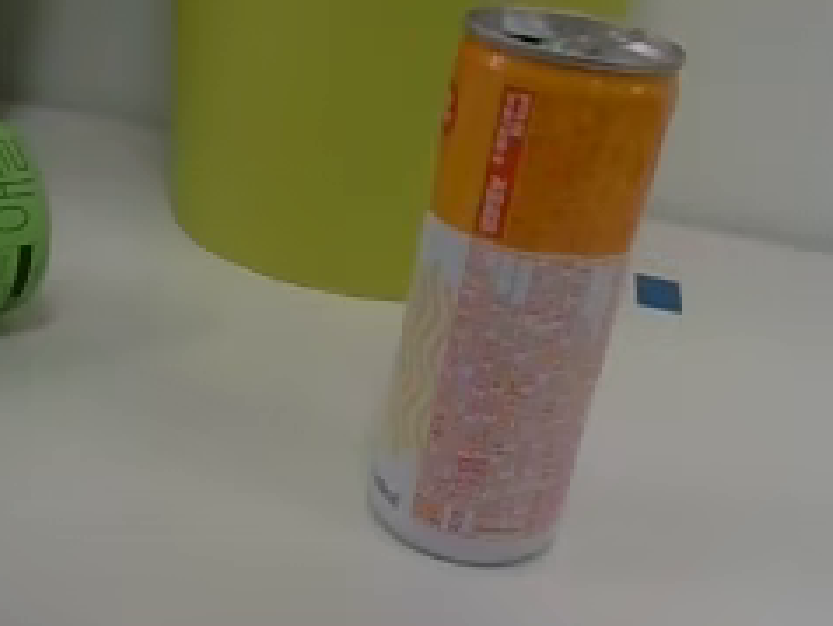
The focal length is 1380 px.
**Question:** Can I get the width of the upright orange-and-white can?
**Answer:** 50 mm

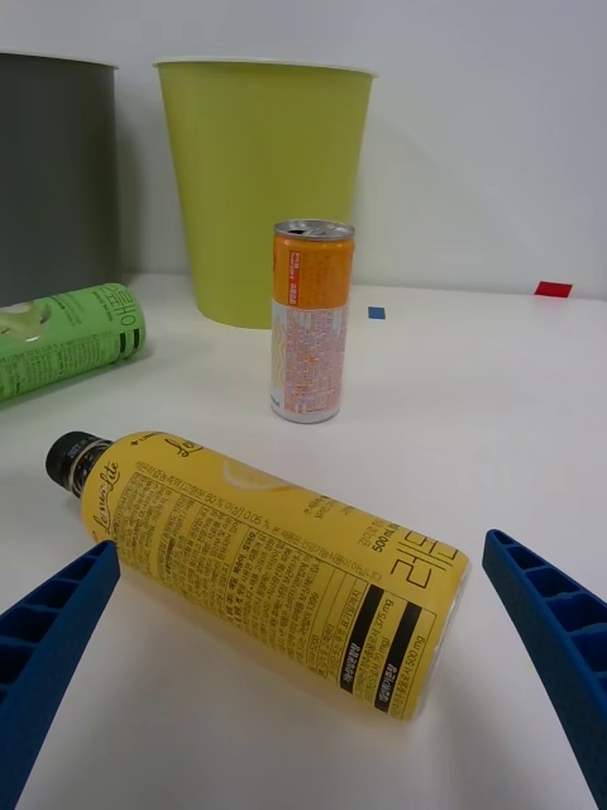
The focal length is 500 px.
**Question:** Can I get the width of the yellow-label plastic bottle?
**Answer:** 59 mm

